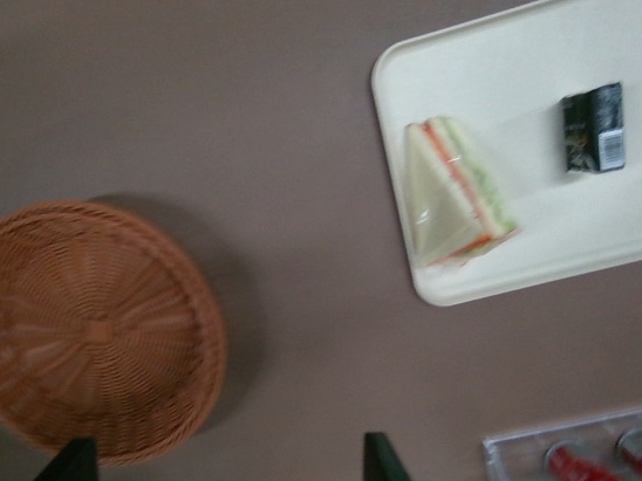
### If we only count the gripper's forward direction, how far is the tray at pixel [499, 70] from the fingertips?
30.9 centimeters along the approach axis.

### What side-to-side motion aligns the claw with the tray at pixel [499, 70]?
Estimate: 21.2 centimeters right.

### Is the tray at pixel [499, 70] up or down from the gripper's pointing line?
It's up.

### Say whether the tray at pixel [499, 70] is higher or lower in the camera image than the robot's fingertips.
The tray at pixel [499, 70] is higher in the camera image.

